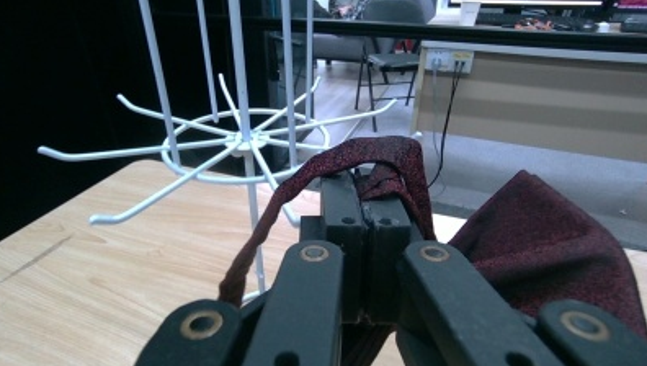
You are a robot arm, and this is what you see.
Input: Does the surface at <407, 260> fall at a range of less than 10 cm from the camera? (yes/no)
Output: Yes.
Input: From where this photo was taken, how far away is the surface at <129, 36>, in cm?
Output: 117.5 cm.
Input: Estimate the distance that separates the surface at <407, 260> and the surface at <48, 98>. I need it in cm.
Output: 125.8 cm.
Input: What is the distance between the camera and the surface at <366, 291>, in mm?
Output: 85 mm.
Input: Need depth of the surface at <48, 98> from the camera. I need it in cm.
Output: 100.6 cm.
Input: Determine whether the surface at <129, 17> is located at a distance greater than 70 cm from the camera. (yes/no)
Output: Yes.
